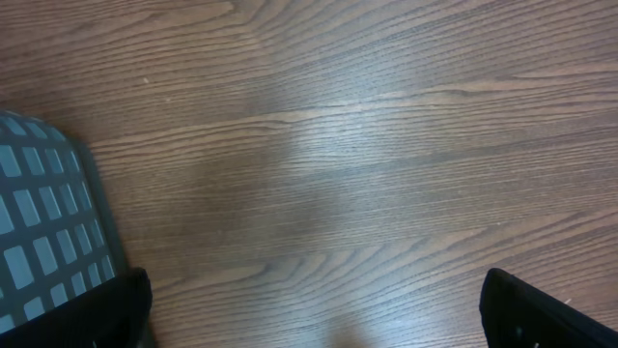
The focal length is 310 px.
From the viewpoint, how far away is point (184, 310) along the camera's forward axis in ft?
1.157

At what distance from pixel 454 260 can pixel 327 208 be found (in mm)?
157

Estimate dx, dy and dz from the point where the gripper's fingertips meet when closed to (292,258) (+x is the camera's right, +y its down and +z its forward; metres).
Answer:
(-0.020, 0.060, 0.256)

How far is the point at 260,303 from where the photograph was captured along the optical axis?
354mm

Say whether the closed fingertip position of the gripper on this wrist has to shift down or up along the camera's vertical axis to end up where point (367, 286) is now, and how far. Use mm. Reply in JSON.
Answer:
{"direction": "down", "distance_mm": 93}

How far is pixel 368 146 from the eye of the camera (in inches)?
13.49

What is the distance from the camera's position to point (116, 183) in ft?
1.111

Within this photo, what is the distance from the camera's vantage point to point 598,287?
0.363 m

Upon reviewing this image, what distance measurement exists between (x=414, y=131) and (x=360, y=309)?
0.209 meters

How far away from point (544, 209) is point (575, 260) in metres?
0.073

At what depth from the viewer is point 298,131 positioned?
339 millimetres

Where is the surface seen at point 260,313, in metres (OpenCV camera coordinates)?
(-0.057, 0.157, 0.355)

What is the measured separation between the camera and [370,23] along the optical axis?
1.090 ft

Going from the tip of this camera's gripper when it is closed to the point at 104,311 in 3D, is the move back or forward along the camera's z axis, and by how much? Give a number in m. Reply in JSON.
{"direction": "back", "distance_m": 0.021}

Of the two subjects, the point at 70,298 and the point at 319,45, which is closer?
the point at 70,298

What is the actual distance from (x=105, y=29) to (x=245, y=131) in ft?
0.592

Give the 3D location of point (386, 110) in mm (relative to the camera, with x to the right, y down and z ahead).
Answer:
(83, -70, 340)

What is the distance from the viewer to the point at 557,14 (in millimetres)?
337

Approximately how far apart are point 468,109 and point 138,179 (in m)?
0.368

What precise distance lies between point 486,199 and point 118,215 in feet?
1.342

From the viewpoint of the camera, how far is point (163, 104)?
333 mm

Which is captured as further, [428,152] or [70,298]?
[428,152]

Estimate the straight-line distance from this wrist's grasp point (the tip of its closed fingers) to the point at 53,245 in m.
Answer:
0.225

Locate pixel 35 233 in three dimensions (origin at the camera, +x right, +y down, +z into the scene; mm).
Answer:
(-186, 39, 209)

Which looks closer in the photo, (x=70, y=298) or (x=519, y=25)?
(x=70, y=298)
